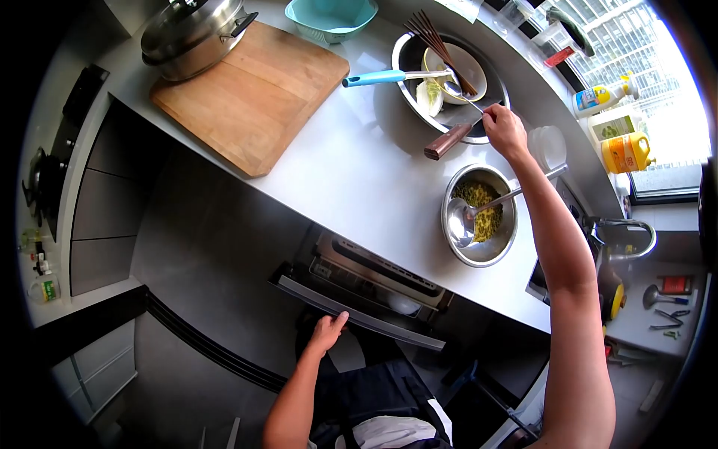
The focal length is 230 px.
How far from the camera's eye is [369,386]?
51.5 centimetres

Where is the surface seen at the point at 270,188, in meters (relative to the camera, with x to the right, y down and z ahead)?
(-0.192, -0.052, 0.428)

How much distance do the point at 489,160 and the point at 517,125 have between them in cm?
38.8

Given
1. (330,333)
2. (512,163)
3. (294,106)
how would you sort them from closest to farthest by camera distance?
(512,163) → (294,106) → (330,333)

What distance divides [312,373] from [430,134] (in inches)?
23.72

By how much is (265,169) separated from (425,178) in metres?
0.343

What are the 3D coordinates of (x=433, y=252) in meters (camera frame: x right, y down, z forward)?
(0.150, 0.083, 0.499)

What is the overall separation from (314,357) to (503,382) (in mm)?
1059

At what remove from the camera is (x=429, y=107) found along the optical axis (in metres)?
0.455

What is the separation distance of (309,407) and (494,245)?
0.540 metres

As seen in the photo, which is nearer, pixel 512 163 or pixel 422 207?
pixel 512 163

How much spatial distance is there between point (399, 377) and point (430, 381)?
0.980m

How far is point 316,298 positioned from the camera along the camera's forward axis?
0.551 m

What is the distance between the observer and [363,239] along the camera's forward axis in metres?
0.461

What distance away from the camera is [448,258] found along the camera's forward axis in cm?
51.3

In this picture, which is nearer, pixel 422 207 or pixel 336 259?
pixel 422 207

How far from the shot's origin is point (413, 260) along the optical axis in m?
0.483

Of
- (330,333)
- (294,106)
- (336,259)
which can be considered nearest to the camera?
(294,106)

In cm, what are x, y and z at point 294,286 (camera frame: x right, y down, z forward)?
(-18.1, 18.0, 54.1)

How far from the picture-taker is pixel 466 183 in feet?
1.662

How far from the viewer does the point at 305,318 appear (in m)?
1.005

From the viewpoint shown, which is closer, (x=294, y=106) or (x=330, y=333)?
(x=294, y=106)

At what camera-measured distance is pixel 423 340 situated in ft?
2.018
